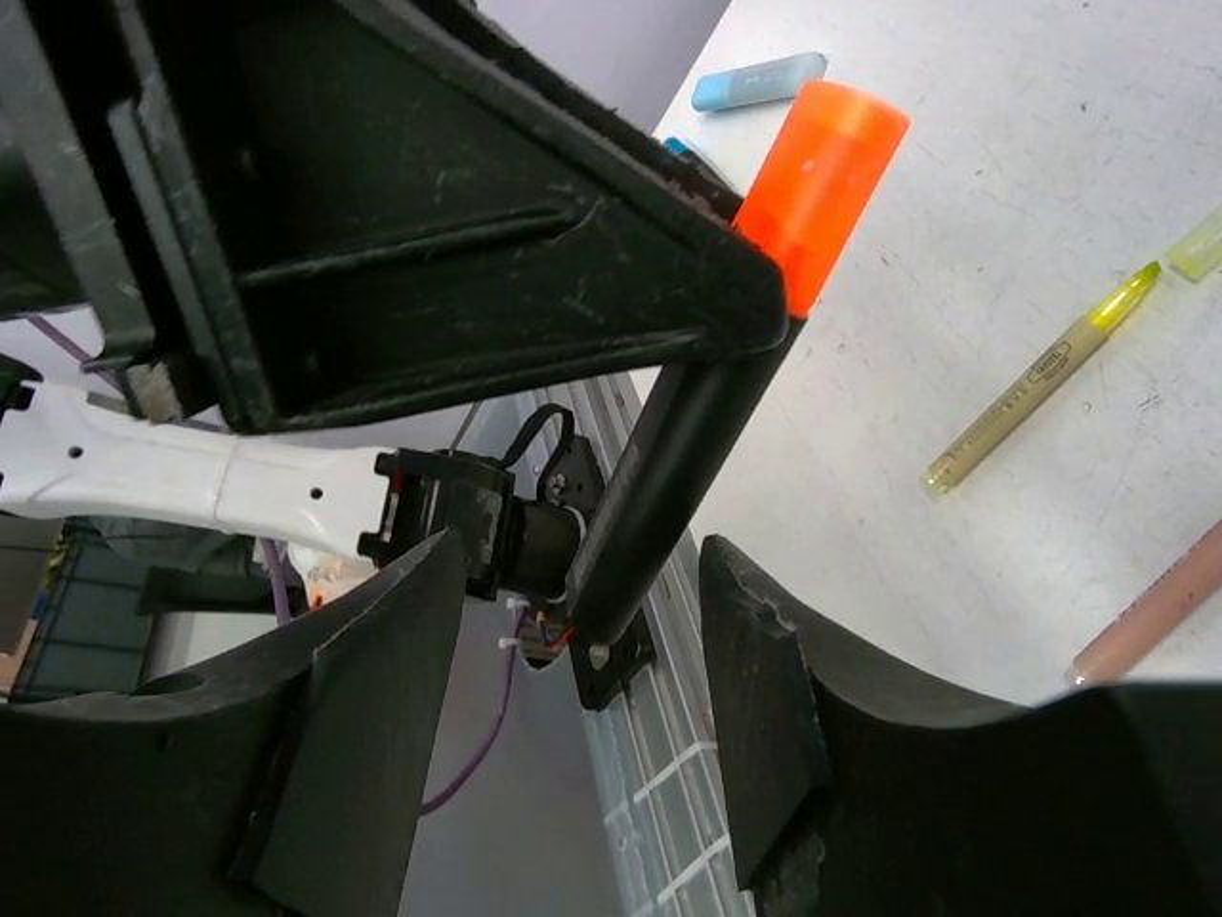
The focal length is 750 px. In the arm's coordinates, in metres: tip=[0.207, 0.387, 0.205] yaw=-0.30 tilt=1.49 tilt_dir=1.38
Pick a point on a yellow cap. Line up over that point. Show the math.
Yellow cap: pixel (1194, 256)
Spot straight below the gripper: (580, 552)
Gap right in the picture ≈ 0.083 m
Gap up in the picture ≈ 0.117 m
Picture right, in the arm's axes = (cos(yaw), sin(yaw)) = (cos(-0.30), sin(-0.30)) = (0.955, -0.296)
Picture up, in the arm's axes = (-sin(yaw), cos(yaw)) = (0.296, 0.955)
Move = gap right × picture right + gap up × picture up = 0.083 × (0.955, -0.296) + 0.117 × (0.296, 0.955) = (0.114, 0.087) m
Goal = tip + move = (0.207, 0.387) + (0.114, 0.087) = (0.321, 0.474) m
Length of the move = √(0.114² + 0.087²) = 0.143 m
Lined up before moving (within 0.02 m)? 0.143 ≥ 0.02, so no
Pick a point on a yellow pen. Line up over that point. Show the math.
Yellow pen: pixel (1093, 329)
Spot straight below the gripper: (580, 552)
Gap right in the picture ≈ 0.050 m
Gap up in the picture ≈ 0.110 m
Picture right, in the arm's axes = (cos(yaw), sin(yaw)) = (cos(-0.30), sin(-0.30)) = (0.955, -0.296)
Picture up, in the arm's axes = (-sin(yaw), cos(yaw)) = (0.296, 0.955)
Move = gap right × picture right + gap up × picture up = 0.050 × (0.955, -0.296) + 0.110 × (0.296, 0.955) = (0.080, 0.090) m
Goal = tip + move = (0.207, 0.387) + (0.080, 0.090) = (0.287, 0.477) m
Length of the move = √(0.080² + 0.090²) = 0.120 m
Lined up before moving (within 0.02 m)? 0.120 ≥ 0.02, so no
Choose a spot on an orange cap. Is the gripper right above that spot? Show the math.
Orange cap: pixel (837, 138)
Spot straight below the gripper: (580, 552)
Gap right in the picture ≈ 0.078 m
Gap up in the picture ≈ 0.035 m
Picture right, in the arm's axes = (cos(yaw), sin(yaw)) = (cos(-0.30), sin(-0.30)) = (0.955, -0.296)
Picture up, in the arm's axes = (-sin(yaw), cos(yaw)) = (0.296, 0.955)
Move = gap right × picture right + gap up × picture up = 0.078 × (0.955, -0.296) + 0.035 × (0.296, 0.955) = (0.085, 0.010) m
Goal = tip + move = (0.207, 0.387) + (0.085, 0.010) = (0.292, 0.397) m
Length of the move = √(0.085² + 0.010²) = 0.086 m
Lined up (within 0.02 m)? 0.086 ≥ 0.02, so no
